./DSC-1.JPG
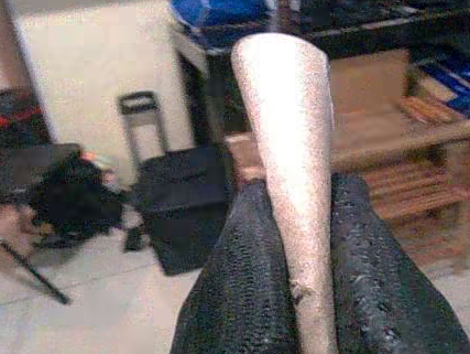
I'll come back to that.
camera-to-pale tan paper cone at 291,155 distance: 8.7 centimeters
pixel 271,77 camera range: 9.9 centimeters
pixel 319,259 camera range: 7.4 centimeters
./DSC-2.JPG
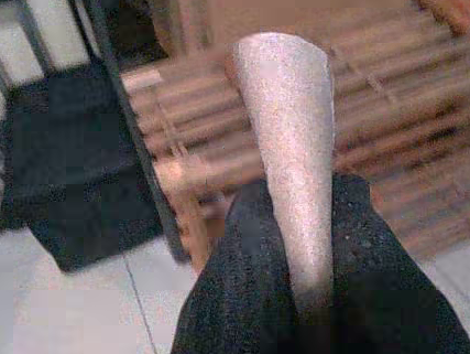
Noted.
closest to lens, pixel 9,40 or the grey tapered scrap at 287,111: the grey tapered scrap at 287,111
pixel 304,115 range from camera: 8.8 centimeters
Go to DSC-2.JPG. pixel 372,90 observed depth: 50.3 centimeters
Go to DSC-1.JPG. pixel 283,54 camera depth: 10.2 centimeters
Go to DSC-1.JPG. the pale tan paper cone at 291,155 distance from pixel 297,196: 1.0 centimeters
